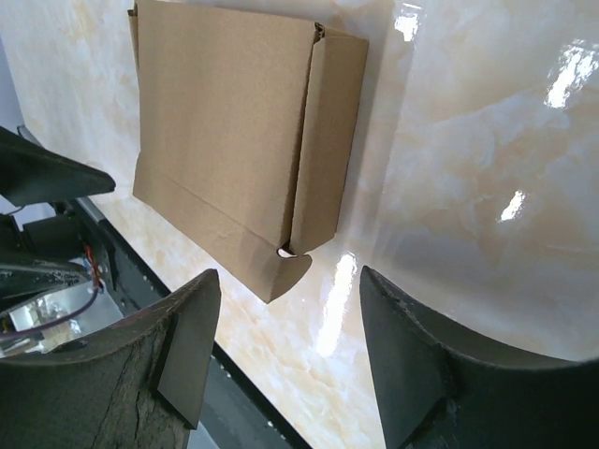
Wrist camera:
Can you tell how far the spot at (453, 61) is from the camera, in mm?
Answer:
~111 mm
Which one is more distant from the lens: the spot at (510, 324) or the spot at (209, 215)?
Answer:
the spot at (209, 215)
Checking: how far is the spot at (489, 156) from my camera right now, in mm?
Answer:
~112 mm
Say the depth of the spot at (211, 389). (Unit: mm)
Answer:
~338 mm
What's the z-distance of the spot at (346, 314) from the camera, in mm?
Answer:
~181 mm
